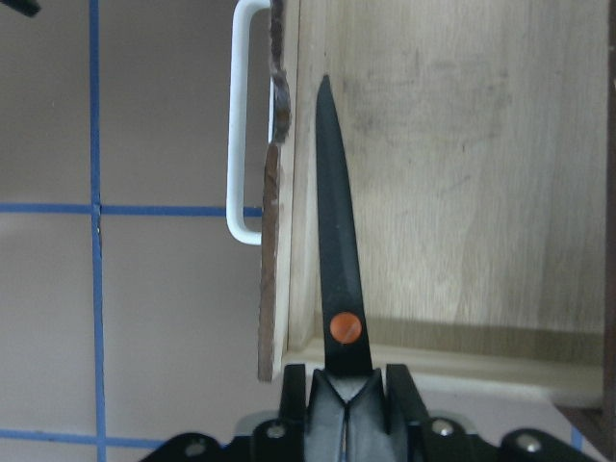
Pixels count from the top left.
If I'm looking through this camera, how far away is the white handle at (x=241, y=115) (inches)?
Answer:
It's about 11.8 inches away.
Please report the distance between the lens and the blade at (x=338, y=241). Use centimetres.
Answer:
I'd say 15.6 centimetres.
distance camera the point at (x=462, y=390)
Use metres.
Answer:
0.258 metres.
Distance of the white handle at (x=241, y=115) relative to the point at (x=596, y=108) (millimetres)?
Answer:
The distance is about 232 millimetres.
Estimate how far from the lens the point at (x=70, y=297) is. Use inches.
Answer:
Its depth is about 18.5 inches.
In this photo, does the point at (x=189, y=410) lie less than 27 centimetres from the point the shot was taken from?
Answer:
No.
